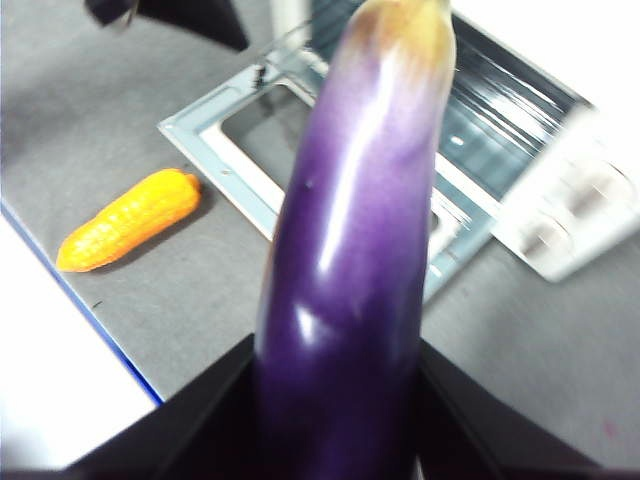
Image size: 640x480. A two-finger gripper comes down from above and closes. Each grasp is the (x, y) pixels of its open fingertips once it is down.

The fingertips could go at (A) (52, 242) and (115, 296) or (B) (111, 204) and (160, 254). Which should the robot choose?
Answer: B

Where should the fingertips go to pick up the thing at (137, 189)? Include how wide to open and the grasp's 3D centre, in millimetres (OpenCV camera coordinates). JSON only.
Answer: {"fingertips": [[120, 190], [179, 253]], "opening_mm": 89, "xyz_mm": [-166, -16, 419]}

